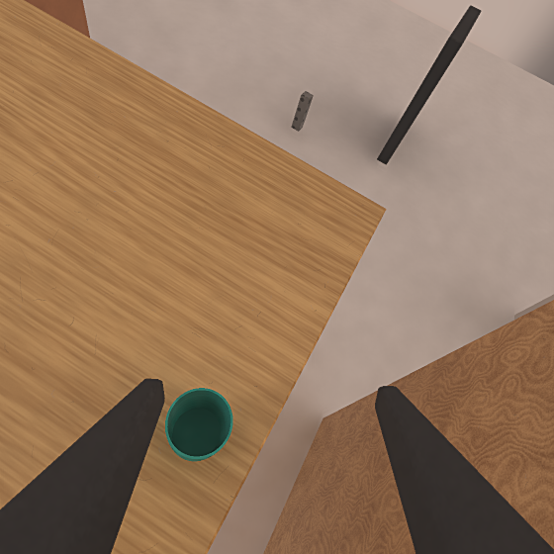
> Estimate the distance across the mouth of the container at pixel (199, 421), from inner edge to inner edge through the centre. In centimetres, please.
4.2 cm.
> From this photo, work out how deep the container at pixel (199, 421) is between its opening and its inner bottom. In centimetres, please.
5.1 cm.
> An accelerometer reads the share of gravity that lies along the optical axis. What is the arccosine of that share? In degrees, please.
34 degrees.
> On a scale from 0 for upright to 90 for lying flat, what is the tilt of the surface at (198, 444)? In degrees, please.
90 degrees.
